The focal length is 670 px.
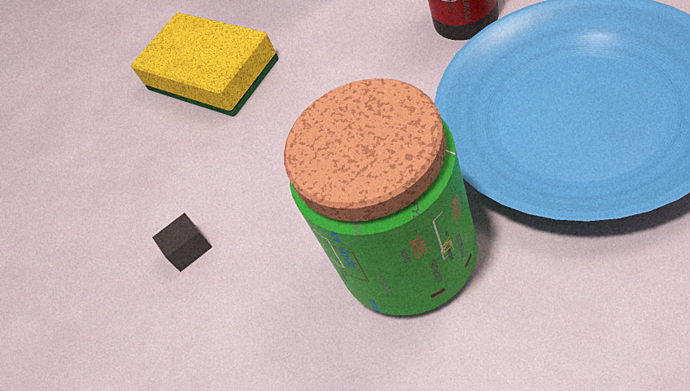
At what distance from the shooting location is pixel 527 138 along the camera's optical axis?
0.43m

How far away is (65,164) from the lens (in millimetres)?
553

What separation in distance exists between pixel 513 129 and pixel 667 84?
9.9cm

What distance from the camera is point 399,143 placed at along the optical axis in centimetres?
31.2

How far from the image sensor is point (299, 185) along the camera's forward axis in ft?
1.03

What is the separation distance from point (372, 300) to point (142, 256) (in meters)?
0.19

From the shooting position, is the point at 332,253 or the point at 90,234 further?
the point at 90,234

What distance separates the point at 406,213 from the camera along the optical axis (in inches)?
12.20

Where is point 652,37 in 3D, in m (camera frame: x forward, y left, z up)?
(0.439, -0.203, 0.104)

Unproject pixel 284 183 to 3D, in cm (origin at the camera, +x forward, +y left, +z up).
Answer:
(47.5, 4.3, 0.8)

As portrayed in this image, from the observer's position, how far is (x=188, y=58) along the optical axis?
537 millimetres

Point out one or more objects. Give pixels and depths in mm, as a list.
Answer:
- block [181,242]: 444 mm
- plate [574,108]: 437 mm
- jar [384,194]: 298 mm
- sponge [206,63]: 527 mm

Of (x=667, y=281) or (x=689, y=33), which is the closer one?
(x=667, y=281)

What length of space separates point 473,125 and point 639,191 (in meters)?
0.11

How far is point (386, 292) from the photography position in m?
0.36

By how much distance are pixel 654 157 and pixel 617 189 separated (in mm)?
34

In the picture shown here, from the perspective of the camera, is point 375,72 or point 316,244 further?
point 375,72

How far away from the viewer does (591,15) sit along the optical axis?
460 mm
